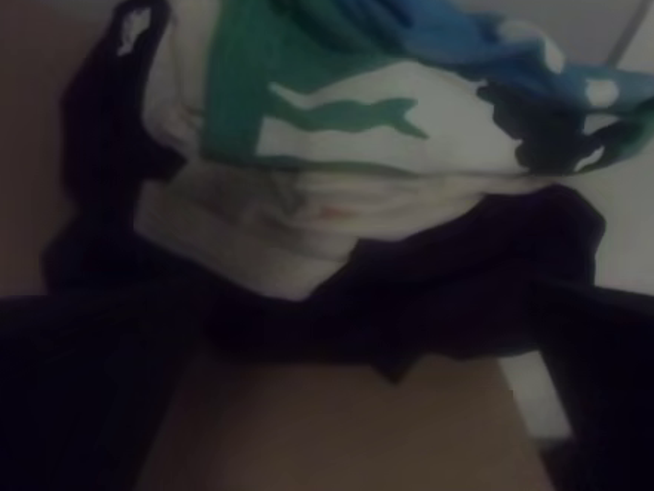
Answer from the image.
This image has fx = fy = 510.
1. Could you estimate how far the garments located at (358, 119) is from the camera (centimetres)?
19 cm, roughly.
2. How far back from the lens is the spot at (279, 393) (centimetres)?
Roughly 24 cm from the viewpoint.
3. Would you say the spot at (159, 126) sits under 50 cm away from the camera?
Yes
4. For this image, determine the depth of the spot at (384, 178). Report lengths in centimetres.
21 cm from the camera.
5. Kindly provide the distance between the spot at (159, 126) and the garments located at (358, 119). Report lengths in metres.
Straight line: 0.09 m.
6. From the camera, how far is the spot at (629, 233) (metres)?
Its depth is about 0.89 m.
